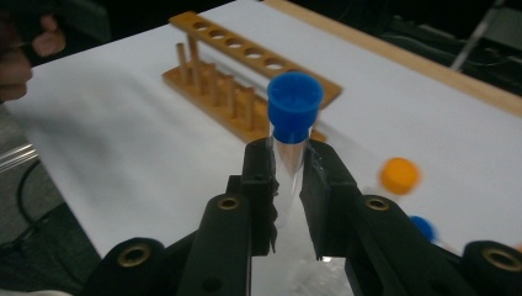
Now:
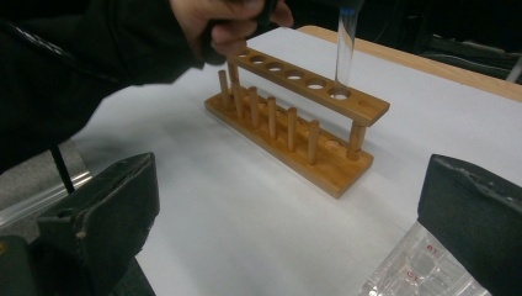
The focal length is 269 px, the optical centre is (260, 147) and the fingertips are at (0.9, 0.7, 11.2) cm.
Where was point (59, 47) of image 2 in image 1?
out of view
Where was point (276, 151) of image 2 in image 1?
[234, 128]
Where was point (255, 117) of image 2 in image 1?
[214, 94]
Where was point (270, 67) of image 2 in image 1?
[230, 43]
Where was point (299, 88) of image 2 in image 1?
[258, 67]
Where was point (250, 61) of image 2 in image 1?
[210, 35]
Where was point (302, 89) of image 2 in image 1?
[260, 68]
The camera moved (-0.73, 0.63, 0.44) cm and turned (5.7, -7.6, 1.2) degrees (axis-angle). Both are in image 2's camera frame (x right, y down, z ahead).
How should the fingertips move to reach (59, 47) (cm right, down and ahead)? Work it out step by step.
Same point in image 1: out of view, so can't triangulate
Estimated depth ≈ 23.4 cm
Right of the camera ≈ -17.7 cm
Down from the camera ≈ -8.8 cm
From the fingertips = (right, down, depth) − fingertips = (-17.7, -8.8, 23.4) − (0.9, 0.7, 11.2) = (-18.6, -9.5, 12.2) cm
Would closing now pinch that exact spot? no
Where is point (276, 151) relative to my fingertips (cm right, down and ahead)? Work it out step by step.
Same point in image 1: (234, 128)
Lens distortion: small
Without the rotation = (234, 128) rotated by (-5.7, 7.6, -1.2) degrees = (270, 155)
Disparity in x = 270 − 276 = -6 px, too small to triangulate
Estimated depth ≈ 31.9 cm
Right of the camera = (x − centre x) × depth / focal length = (276 − 260) × 31.9 / 269 = 1.9 cm
Down from the camera = (y − centre y) × depth / focal length = (151 − 147) × 31.9 / 269 = 0.5 cm
From the fingertips = (right, down, depth) − fingertips = (1.9, 0.5, 31.9) − (0.9, 0.7, 11.2) = (1.0, -0.2, 20.7) cm
Would closing now pinch that exact spot? no
